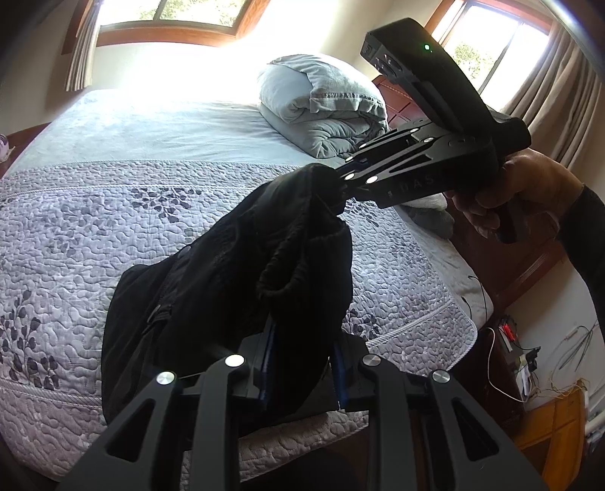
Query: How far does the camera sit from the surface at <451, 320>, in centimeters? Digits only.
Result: 58.4
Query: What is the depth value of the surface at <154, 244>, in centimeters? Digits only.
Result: 37.6
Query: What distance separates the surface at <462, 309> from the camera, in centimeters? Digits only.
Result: 66.0
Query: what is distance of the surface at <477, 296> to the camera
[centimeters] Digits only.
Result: 75.6
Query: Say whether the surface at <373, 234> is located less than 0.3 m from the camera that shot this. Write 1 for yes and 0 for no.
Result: 0
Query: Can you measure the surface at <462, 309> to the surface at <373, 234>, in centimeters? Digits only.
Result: 42.8
